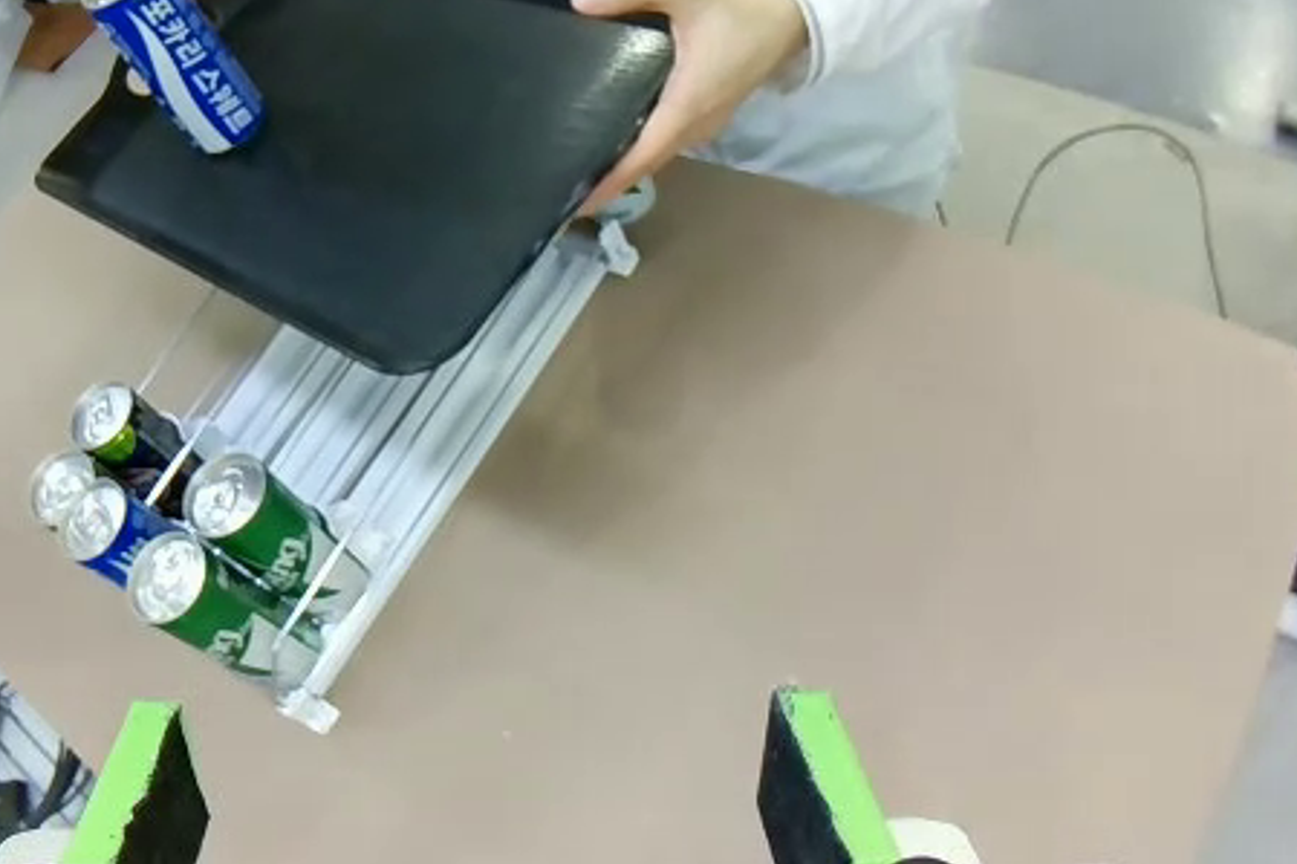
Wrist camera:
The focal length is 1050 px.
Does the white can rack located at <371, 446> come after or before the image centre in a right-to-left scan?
After.
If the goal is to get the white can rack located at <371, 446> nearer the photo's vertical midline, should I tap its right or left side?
Left.
